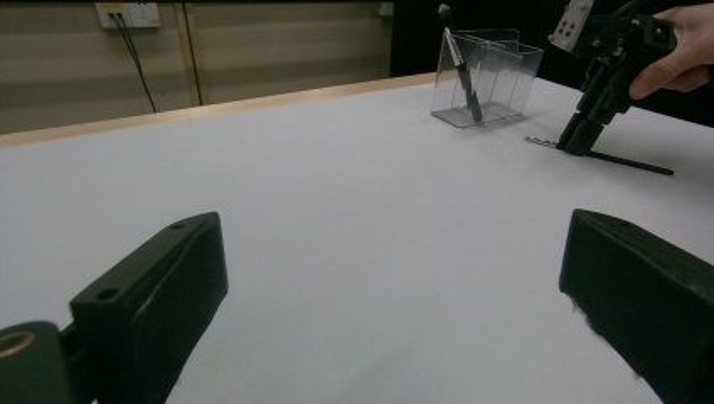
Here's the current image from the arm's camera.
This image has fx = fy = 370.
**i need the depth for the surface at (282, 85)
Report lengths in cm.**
162.1 cm

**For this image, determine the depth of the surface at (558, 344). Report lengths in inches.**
7.9 in

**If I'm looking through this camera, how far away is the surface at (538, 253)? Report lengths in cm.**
26.3 cm

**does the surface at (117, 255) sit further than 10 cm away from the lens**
Yes

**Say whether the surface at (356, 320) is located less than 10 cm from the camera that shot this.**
No

